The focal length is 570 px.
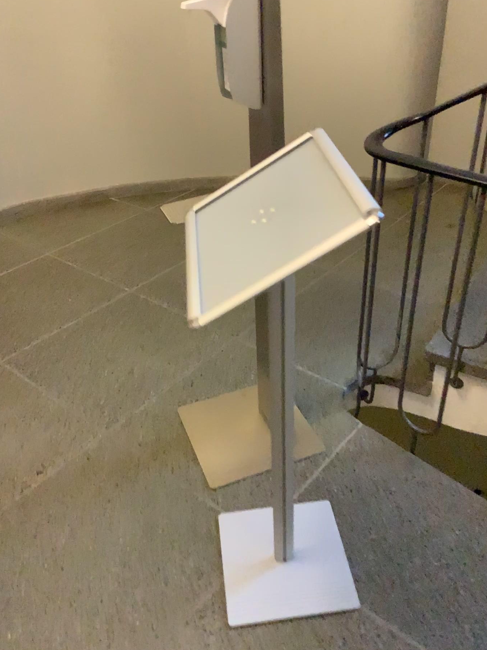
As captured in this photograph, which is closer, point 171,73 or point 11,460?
point 11,460

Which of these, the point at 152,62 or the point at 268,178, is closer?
the point at 268,178

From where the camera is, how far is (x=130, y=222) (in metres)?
3.46

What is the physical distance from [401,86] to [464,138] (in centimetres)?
64

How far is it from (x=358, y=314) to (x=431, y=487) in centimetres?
56

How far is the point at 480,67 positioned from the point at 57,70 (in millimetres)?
2415

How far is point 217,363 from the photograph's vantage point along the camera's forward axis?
2.27 m

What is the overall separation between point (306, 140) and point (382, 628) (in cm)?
114

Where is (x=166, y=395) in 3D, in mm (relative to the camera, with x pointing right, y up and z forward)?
(-286, -261, 2127)

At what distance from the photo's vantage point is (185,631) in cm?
140

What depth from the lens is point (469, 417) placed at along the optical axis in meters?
2.11

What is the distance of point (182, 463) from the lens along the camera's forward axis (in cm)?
184

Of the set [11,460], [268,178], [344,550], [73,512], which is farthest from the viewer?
[11,460]

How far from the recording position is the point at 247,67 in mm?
1295

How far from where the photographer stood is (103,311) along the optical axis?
8.60 feet

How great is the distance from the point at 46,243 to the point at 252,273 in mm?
2650

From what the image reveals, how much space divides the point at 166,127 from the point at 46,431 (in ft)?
7.53

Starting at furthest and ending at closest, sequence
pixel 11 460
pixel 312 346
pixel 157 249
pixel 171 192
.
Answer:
pixel 171 192 > pixel 157 249 > pixel 312 346 > pixel 11 460

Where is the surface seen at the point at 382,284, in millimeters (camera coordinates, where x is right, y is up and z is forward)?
(544, 158, 2243)

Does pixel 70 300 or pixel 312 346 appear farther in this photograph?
pixel 70 300

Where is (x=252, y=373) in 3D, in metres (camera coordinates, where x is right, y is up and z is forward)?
(0.04, -0.19, 2.21)

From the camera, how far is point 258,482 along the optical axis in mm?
1767

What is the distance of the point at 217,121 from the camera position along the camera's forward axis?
3645mm
